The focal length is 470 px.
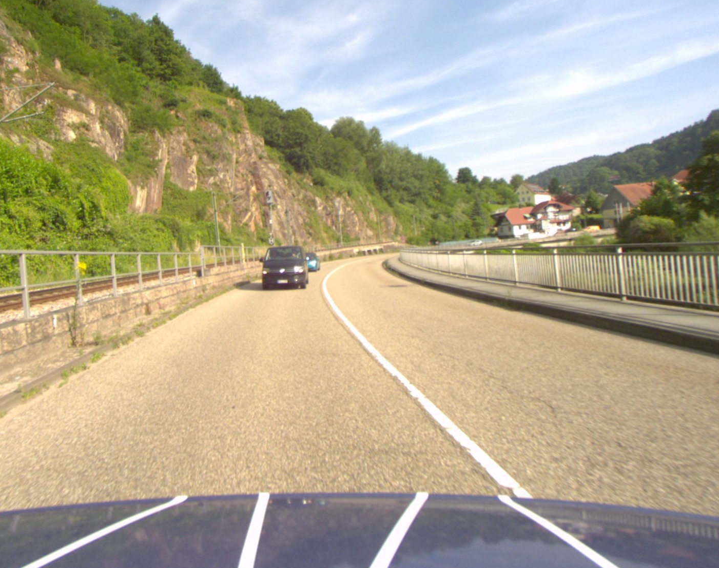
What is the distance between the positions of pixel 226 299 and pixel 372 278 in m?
11.1

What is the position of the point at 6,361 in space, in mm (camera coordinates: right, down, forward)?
(-4633, 1046, 5364)

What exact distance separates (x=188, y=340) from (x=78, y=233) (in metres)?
22.6

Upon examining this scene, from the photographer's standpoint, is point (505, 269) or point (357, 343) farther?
point (505, 269)

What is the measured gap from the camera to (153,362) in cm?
714

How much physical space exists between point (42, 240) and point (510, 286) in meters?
23.2

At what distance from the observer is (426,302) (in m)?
14.9

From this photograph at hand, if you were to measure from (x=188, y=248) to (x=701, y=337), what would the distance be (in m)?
39.8

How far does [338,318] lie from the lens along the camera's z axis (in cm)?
1178

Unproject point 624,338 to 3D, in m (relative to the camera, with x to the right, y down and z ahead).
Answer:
(4.13, 0.86, 8.74)

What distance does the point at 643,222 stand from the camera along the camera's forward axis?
2785 inches

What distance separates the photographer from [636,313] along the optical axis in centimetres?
1026

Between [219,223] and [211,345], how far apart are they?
1857 inches

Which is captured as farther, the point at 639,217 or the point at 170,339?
the point at 639,217

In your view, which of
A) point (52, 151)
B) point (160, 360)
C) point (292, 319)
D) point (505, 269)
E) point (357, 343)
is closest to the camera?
point (160, 360)

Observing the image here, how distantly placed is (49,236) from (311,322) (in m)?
20.1

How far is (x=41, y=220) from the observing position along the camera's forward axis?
2255 cm

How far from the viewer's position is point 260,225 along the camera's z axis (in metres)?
71.4

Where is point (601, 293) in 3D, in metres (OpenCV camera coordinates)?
(5.12, 0.17, 11.74)

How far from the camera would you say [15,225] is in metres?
20.4

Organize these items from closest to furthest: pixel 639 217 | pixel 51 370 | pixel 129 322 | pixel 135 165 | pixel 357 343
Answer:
1. pixel 51 370
2. pixel 357 343
3. pixel 129 322
4. pixel 135 165
5. pixel 639 217

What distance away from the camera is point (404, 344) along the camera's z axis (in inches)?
337

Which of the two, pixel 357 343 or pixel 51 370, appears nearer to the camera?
pixel 51 370
